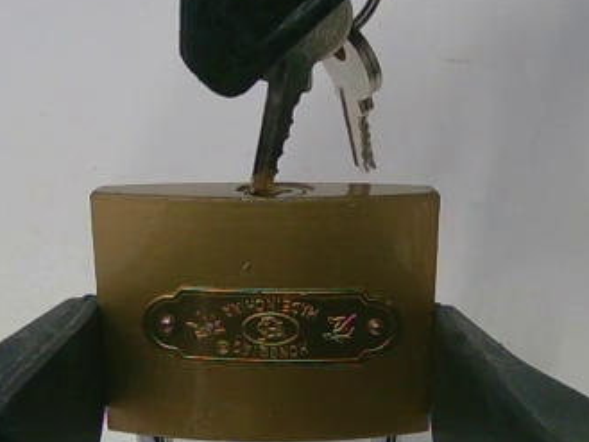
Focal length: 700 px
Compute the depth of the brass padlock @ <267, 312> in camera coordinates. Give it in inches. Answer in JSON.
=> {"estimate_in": 5.2}
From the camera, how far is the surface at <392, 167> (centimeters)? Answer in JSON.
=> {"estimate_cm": 31.6}
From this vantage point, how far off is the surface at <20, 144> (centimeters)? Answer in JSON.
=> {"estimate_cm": 39.7}
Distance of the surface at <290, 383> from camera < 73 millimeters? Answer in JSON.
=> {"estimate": false}
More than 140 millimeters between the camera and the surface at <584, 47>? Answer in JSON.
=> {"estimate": true}
